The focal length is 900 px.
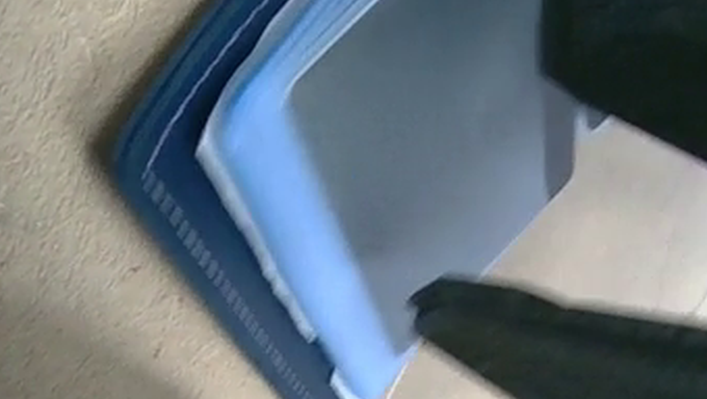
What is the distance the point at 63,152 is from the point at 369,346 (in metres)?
0.079

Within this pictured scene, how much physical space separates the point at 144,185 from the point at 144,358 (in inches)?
1.25

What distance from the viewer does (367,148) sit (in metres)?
0.136

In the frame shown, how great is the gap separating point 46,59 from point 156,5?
0.016 meters

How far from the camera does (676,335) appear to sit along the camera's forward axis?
4.82 inches

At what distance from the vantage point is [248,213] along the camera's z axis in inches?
4.83

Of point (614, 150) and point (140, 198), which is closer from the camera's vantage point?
point (140, 198)

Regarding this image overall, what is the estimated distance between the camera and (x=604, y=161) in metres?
0.252

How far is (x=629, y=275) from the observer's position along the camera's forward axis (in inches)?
12.86

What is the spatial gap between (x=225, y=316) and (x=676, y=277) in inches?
11.51

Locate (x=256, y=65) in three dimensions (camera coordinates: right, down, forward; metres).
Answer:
(-0.012, -0.016, 0.111)

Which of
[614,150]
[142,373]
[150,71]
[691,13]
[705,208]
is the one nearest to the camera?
[150,71]

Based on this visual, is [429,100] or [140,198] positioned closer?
[140,198]

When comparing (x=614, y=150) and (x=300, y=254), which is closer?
(x=300, y=254)

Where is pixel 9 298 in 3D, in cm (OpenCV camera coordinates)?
(-4.2, 1.2, 10.4)

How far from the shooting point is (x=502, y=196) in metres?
0.181

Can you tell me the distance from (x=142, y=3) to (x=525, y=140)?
9.3cm

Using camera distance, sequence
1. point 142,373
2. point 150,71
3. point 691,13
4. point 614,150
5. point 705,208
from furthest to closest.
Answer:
point 705,208, point 614,150, point 691,13, point 142,373, point 150,71

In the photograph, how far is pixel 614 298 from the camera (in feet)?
1.061

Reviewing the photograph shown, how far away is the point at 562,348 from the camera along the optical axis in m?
0.126

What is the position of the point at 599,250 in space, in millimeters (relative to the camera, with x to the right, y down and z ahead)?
(74, 16, 284)

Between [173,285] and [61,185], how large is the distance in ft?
0.095

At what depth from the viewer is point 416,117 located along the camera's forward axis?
0.468ft
